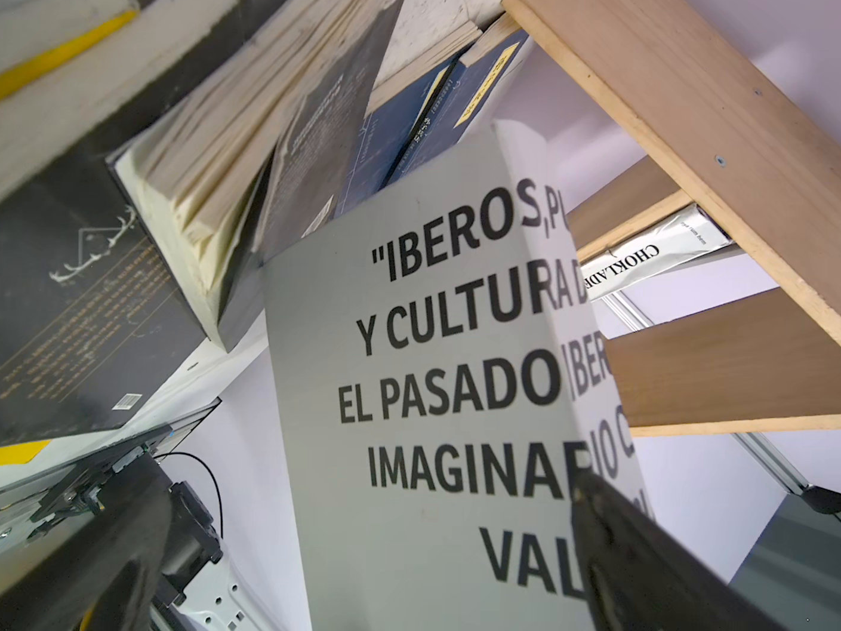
Question: Where in the image can you see a black book? Don't guess: give 'not visible' if it isn't shown.
Answer: (17, 312)

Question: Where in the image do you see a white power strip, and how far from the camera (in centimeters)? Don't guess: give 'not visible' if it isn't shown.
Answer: not visible

Question: Give the pixel coordinates of a white book. Don't guess: give 'not visible' if it isn't shown.
Answer: (419, 387)

